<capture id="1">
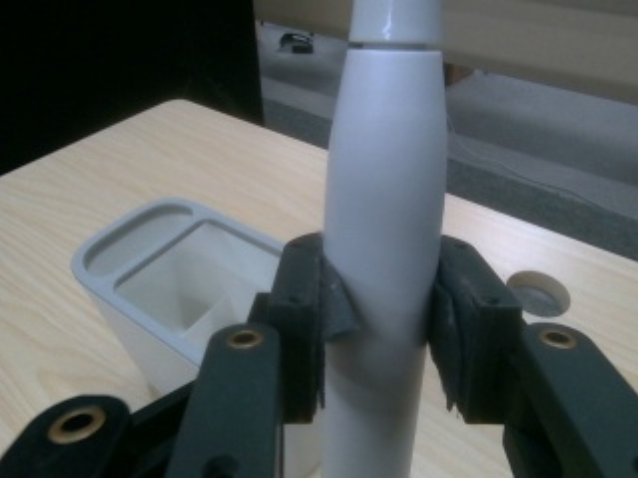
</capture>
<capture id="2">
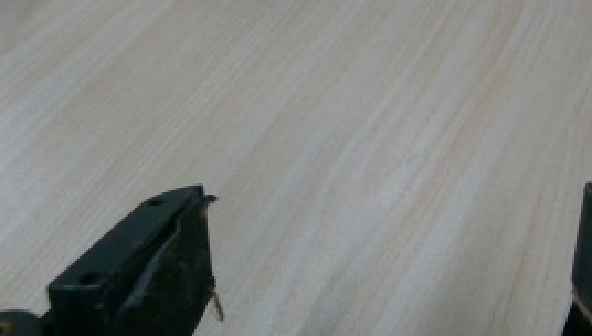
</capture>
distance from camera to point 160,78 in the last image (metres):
0.2
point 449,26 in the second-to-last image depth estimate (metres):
1.4
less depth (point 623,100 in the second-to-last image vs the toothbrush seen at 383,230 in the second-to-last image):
toothbrush seen at 383,230 in the second-to-last image
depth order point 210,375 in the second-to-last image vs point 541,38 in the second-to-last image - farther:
point 541,38 in the second-to-last image
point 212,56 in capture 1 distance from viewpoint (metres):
1.3
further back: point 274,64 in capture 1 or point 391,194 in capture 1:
point 274,64 in capture 1
